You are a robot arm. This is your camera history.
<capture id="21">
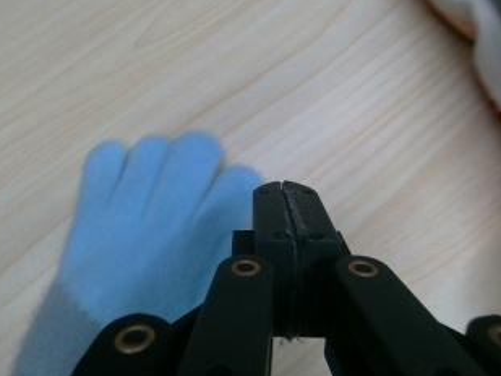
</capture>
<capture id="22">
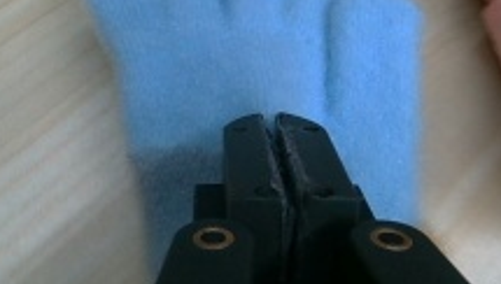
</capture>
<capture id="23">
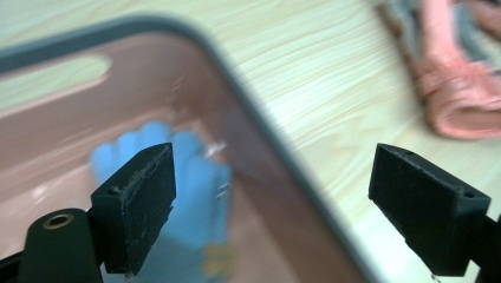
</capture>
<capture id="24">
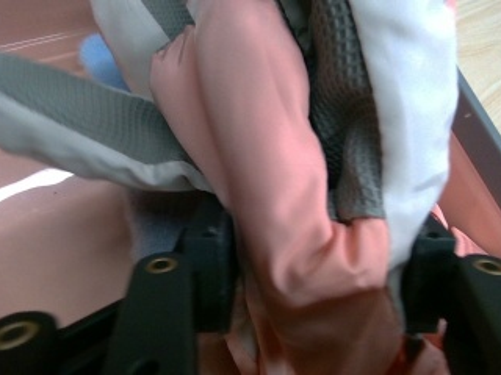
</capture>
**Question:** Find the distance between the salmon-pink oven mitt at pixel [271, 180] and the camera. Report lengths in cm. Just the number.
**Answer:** 6.9

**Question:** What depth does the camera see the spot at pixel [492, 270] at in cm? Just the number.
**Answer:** 6.7

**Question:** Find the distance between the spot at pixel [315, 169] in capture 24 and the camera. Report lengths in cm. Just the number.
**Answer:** 7.0

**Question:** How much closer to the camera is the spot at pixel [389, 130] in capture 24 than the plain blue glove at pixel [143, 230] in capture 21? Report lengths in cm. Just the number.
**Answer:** 7.3

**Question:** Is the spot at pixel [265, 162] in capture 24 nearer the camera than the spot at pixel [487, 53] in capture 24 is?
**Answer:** Yes.

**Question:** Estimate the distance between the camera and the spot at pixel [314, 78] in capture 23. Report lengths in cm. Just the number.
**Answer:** 26.6

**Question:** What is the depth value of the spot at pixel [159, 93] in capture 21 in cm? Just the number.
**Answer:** 16.1

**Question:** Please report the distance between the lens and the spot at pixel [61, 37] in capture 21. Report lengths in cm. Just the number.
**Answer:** 17.4

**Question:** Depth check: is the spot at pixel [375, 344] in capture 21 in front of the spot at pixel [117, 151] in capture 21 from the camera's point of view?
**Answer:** Yes.

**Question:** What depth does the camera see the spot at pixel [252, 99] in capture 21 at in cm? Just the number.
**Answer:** 15.9

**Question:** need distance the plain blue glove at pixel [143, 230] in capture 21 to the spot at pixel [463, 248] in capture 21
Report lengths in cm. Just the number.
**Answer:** 12.4

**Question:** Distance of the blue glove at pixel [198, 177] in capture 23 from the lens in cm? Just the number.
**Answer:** 19.3

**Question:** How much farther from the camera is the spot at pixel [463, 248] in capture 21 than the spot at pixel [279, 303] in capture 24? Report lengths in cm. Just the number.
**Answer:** 6.0

